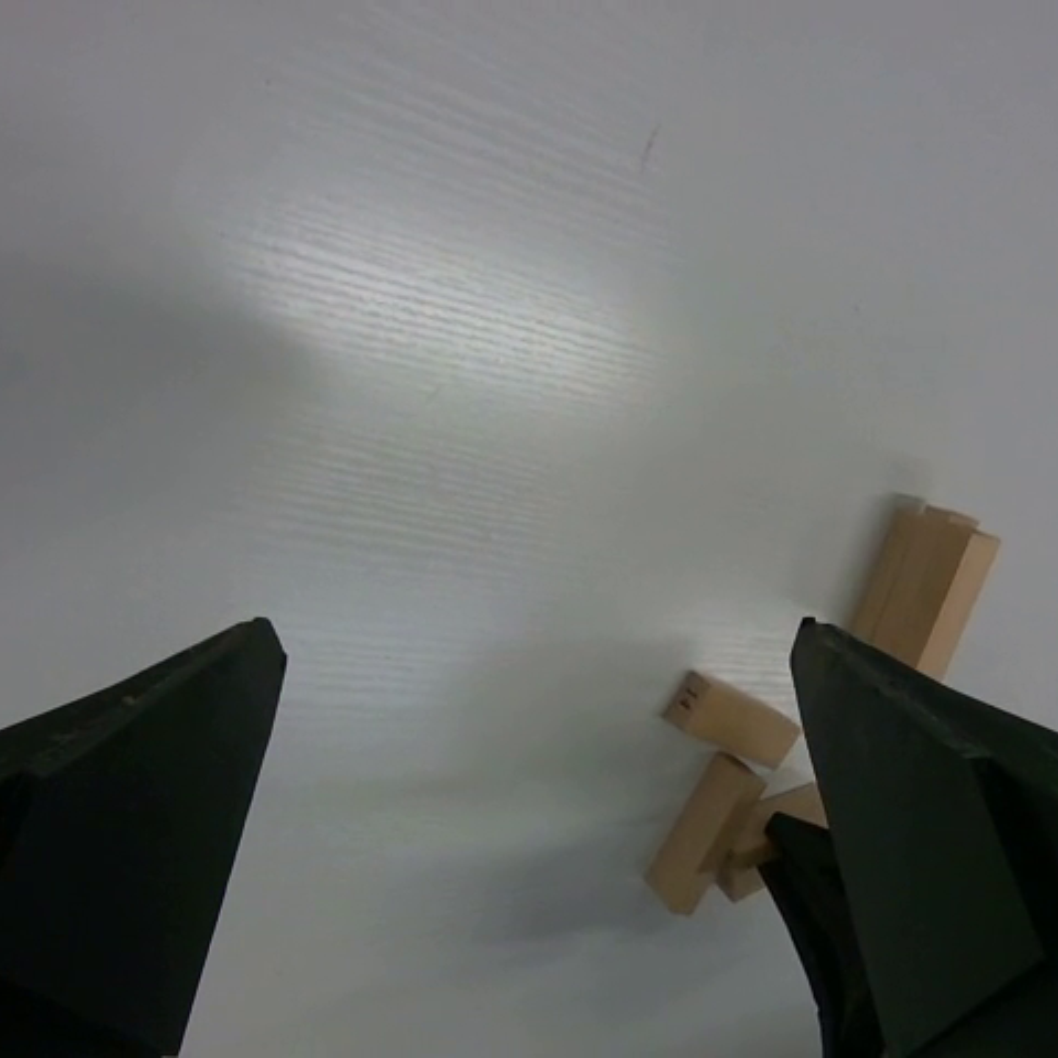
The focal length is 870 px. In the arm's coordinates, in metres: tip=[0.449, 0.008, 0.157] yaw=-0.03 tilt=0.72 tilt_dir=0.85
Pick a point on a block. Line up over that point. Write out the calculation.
Block: pixel (710, 710)
Where the gripper would land: (318, 454)
Gap right in the picture ≈ 0.157 m
Gap up in the picture ≈ -0.136 m
Picture right, in the arm's axes = (cos(yaw), sin(yaw)) = (cos(-0.03), sin(-0.03)) = (1.000, -0.030)
Picture up, in the arm's axes = (-sin(yaw), cos(yaw)) = (0.030, 1.000)
Move = gap right × picture right + gap up × picture up = 0.157 × (1.000, -0.030) + (-0.136) × (0.030, 1.000) = (0.153, -0.141) m
Target = tip + move = (0.449, 0.008) + (0.153, -0.141) = (0.602, -0.133) m
Distance to move = √(0.153² + (-0.141)²) = 0.208 m
Lined up already (within 0.02 m)? 0.208 ≥ 0.02, so no
